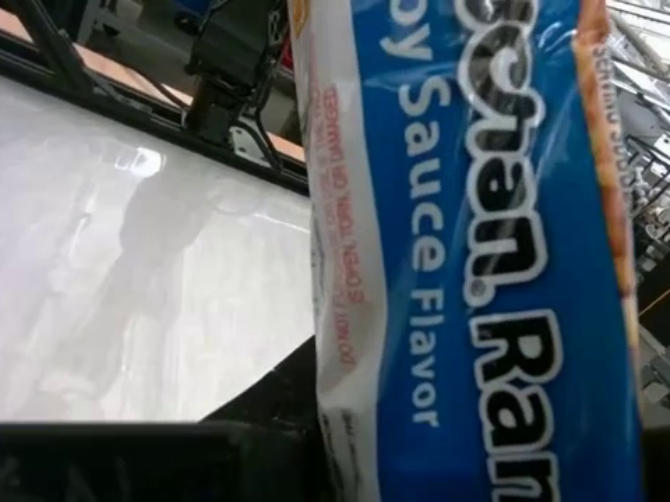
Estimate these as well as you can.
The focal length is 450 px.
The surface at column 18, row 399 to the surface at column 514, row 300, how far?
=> Roughly 255mm.
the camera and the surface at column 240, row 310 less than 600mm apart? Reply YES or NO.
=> YES.
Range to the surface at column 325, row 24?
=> It's roughly 66mm from the lens.
